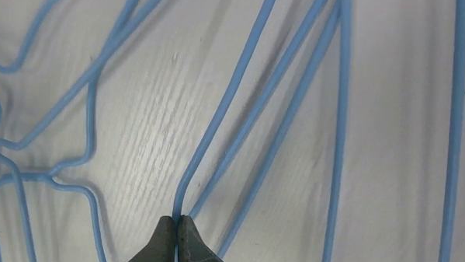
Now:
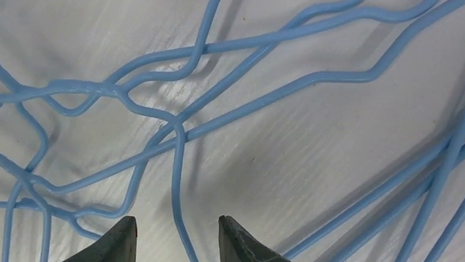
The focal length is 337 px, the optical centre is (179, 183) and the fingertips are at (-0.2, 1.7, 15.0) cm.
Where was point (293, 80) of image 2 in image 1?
out of view
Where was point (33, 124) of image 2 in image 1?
out of view
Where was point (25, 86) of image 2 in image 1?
out of view
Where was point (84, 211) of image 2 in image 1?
[55, 167]
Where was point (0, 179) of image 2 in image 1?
out of view
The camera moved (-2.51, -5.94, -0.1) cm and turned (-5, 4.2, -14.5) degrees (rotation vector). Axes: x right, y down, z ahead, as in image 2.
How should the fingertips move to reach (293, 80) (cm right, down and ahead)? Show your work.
Same point in image 1: out of view, so can't triangulate
Estimated depth ~ 13.5 cm
Right of the camera = (x - centre x) * depth / focal length = (293 - 179) * 13.5 / 337 = 4.6 cm
Down from the camera = (y - centre y) * depth / focal length = (80 - 183) * 13.5 / 337 = -4.1 cm
Offset = (right, down, depth) - fingertips = (4.6, -4.1, 13.5) - (-0.2, 1.7, 15.0) = (4.8, -5.8, -1.5) cm
Between the fingers? no
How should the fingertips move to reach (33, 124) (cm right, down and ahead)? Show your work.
Same point in image 1: out of view, so can't triangulate
Estimated depth ~ 17.2 cm
Right of the camera = (x - centre x) * depth / focal length = (33 - 179) * 17.2 / 337 = -7.5 cm
Down from the camera = (y - centre y) * depth / focal length = (124 - 183) * 17.2 / 337 = -3.0 cm
Offset = (right, down, depth) - fingertips = (-7.5, -3.0, 17.2) - (-0.2, 1.7, 15.0) = (-7.3, -4.7, 2.2) cm
Between the fingers? no
